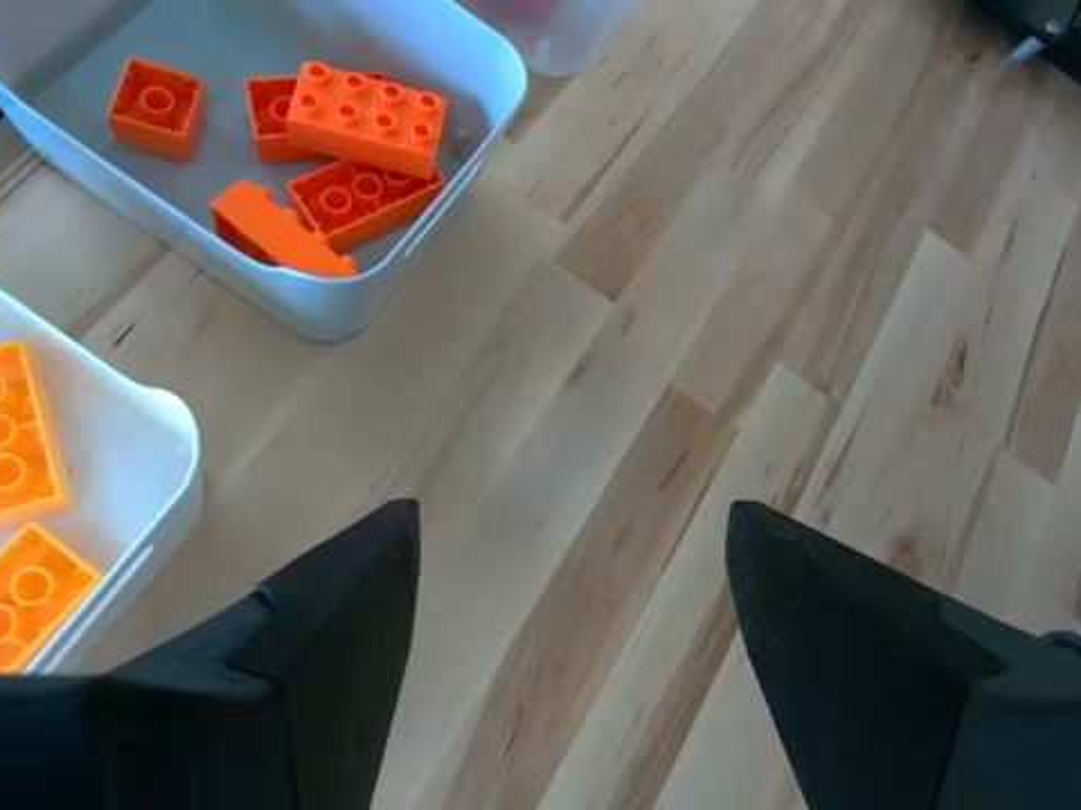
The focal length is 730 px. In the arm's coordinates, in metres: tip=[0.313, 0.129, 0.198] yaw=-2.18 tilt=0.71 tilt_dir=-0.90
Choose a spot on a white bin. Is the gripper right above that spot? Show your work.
White bin: at (133, 453)
Where the gripper would land: (427, 617)
Gap right in the picture ~ -0.122 m
Gap up in the picture ~ 0.063 m
Picture right, in the arm's axes = (cos(yaw), sin(yaw)) = (cos(-2.18), sin(-2.18)) = (-0.572, -0.820)
Picture up, in the arm's axes = (-sin(yaw), cos(yaw)) = (0.820, -0.572)
Move = gap right * picture right + gap up * picture up = -0.122 * (-0.572, -0.820) + 0.063 * (0.820, -0.572) = (0.121, 0.064) m
Target = tip + move = (0.313, 0.129) + (0.121, 0.064) = (0.434, 0.193) m
Distance to move = sqrt(0.121**2 + 0.064**2) = 0.137 m
Lined up (within 0.02 m)? 0.137 >= 0.02, so no
